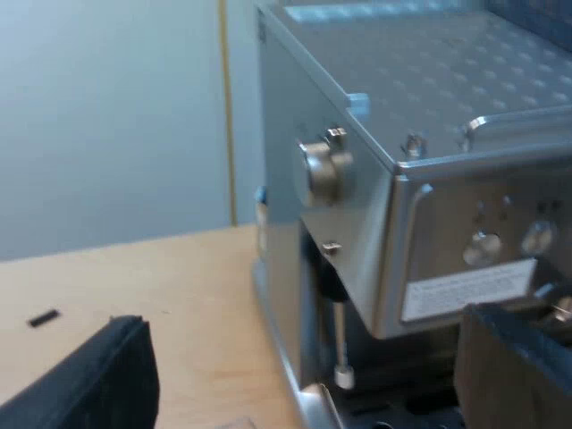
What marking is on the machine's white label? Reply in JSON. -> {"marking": "lines of small dark print"}
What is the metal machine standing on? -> A light wooden surface
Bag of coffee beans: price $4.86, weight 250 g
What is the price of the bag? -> The bag of coffee beans costs $4.86.
Please report the distance between the lens and the point at (5, 415). -> 7.9 centimeters.
The point at (516, 274) — depth? -> 26.6 centimeters.
Judging from the image, how far is the pale wooden bench at pixel (179, 294) from the brushed-steel espresso machine at pixel (429, 99)? -> 42.8 centimeters.
Looking at this photo, what's the depth of the pale wooden bench at pixel (179, 294)? -> 61.3 centimeters.
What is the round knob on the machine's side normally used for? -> It is normally turned by hand to control the machine.
